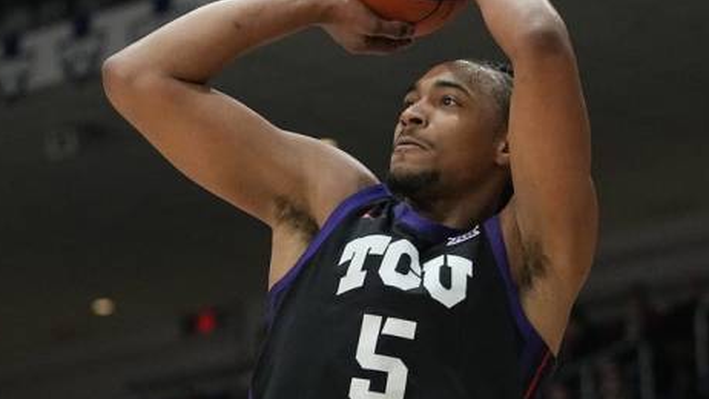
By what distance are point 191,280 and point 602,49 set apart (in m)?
7.53

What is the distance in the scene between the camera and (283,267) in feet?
11.3

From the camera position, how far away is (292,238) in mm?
3512

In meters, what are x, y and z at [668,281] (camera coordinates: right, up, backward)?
(3.02, -0.79, -19.15)

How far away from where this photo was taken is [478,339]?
326cm

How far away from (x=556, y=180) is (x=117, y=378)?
20482 millimetres

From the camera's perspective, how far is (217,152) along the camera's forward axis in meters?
3.59

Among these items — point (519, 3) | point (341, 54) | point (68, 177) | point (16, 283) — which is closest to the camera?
point (519, 3)

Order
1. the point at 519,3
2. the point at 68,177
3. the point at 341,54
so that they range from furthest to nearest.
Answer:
the point at 68,177 → the point at 341,54 → the point at 519,3

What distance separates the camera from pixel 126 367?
2334 centimetres

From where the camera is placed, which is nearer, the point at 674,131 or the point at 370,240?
the point at 370,240

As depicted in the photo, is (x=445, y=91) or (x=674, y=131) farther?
(x=674, y=131)

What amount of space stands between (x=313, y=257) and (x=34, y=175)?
14.4 m

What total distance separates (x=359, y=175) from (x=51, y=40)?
40.2 ft

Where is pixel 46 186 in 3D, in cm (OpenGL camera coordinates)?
(-273, 11, -1781)

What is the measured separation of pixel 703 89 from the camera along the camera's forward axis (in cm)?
1530

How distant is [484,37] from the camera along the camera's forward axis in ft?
46.9

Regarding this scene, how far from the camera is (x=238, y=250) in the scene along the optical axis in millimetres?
19720

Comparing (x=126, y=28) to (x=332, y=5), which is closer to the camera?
(x=332, y=5)

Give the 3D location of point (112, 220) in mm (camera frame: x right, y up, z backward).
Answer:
(-2261, -195, -18757)

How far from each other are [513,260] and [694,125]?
1299 centimetres

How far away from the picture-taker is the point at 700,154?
16.8 meters

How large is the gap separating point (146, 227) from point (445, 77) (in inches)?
615
